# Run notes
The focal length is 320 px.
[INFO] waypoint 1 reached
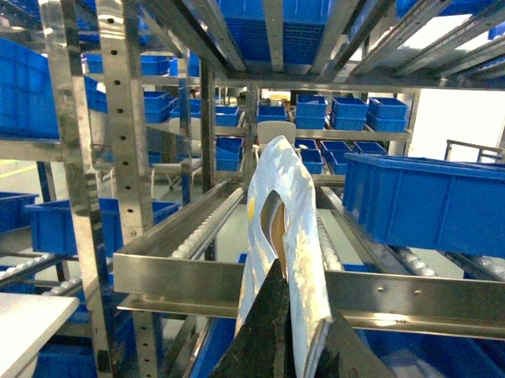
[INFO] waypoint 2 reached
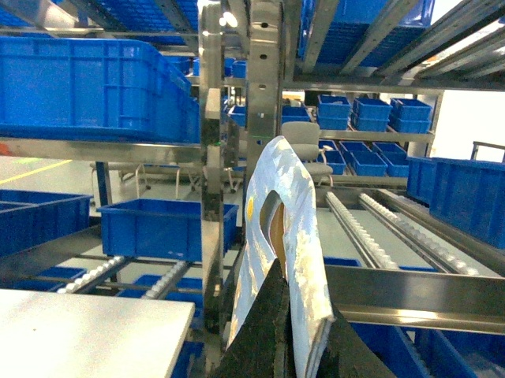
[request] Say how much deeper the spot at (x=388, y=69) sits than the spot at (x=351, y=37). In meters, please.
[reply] 0.265
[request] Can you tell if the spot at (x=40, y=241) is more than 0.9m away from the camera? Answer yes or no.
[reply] yes
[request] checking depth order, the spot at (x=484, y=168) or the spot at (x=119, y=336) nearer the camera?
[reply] spot at (x=119, y=336)
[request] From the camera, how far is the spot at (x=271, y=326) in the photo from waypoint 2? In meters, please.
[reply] 0.068
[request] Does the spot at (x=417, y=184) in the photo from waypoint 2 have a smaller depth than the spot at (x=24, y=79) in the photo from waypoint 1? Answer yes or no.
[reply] no
